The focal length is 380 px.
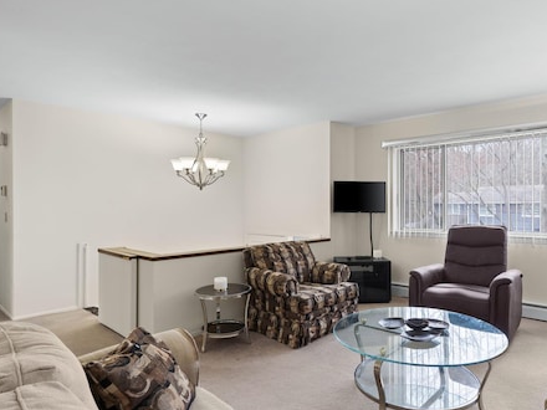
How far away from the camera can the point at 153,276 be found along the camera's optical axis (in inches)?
138

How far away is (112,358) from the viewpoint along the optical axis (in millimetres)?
1330

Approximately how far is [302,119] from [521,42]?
2.93 metres

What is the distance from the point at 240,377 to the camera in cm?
279

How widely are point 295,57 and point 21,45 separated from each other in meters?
1.99

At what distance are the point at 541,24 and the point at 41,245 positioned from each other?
513cm

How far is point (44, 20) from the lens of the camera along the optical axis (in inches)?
105

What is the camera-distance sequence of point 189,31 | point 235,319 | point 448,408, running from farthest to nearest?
point 235,319, point 189,31, point 448,408

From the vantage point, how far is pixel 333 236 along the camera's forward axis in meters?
5.13

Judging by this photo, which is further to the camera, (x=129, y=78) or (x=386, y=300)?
(x=386, y=300)

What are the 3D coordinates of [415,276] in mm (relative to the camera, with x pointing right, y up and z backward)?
(1412, -709, -3640)

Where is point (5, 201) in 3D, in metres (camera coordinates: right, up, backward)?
(-2.98, 0.02, -4.76)

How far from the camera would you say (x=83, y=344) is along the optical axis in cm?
361

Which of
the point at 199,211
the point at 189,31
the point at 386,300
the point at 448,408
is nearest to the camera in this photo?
the point at 448,408

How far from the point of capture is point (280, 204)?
19.3 feet

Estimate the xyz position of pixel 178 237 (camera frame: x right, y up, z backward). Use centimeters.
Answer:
(-135, -49, -579)

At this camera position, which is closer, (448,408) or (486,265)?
(448,408)

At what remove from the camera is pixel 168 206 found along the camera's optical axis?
18.7 feet

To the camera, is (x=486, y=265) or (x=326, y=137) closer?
(x=486, y=265)

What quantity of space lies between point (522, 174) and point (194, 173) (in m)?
4.38

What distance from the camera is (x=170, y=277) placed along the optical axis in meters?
3.59

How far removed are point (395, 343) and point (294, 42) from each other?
2184 mm

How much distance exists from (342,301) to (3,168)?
4.14 m
